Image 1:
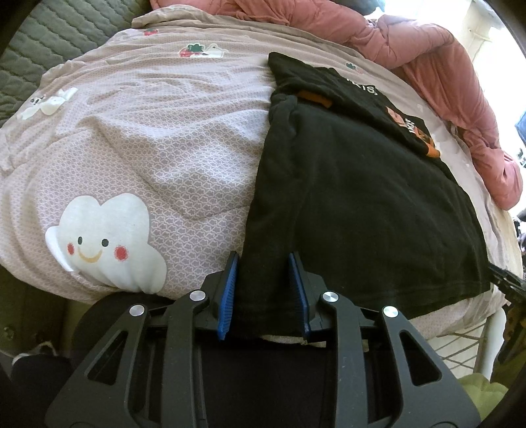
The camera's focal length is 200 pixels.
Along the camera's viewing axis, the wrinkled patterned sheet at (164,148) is 118 mm out.
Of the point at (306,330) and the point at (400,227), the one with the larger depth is the point at (400,227).
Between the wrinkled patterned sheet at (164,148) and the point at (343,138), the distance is 161 mm.
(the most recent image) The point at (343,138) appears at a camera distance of 181 mm.
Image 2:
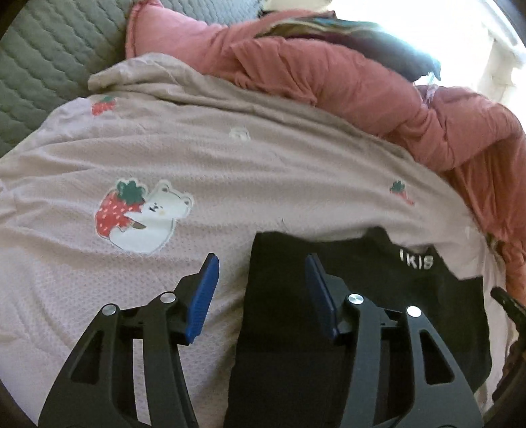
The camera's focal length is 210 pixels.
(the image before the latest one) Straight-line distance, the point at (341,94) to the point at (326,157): 160 mm.
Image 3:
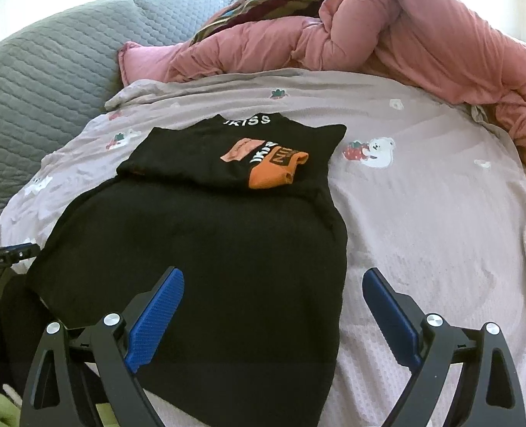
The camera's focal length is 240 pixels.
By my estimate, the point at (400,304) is 77 mm from the camera.
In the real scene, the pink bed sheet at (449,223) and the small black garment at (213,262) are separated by 260 mm, point to point.
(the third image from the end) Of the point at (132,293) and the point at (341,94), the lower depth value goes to the point at (132,293).
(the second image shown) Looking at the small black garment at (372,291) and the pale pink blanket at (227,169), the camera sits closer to the small black garment.
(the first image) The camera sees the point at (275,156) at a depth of 134 mm.
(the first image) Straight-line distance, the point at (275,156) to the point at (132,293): 130 mm.
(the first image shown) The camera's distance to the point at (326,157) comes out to 154 mm.
